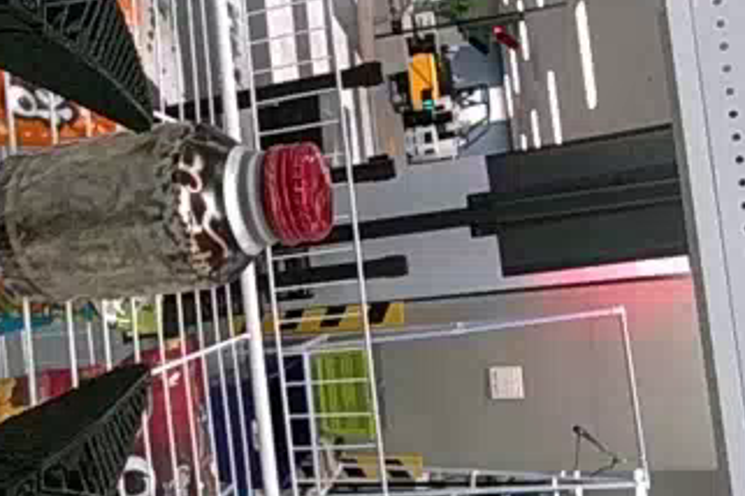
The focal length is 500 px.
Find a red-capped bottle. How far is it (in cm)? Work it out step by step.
Location: (128, 214)
Opposite edges: (143, 135), (165, 293)
Span in pixels = sqrt((165 - 143)**2 + (293 - 135)**2) = 160 px
Actual span ~ 5.8 cm
Depth = focal length * actual span / span in pixels = 500 * 5.8 / 160 = 18.1 cm
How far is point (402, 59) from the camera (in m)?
7.40
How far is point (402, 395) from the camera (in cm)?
204.6
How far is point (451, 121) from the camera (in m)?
8.34
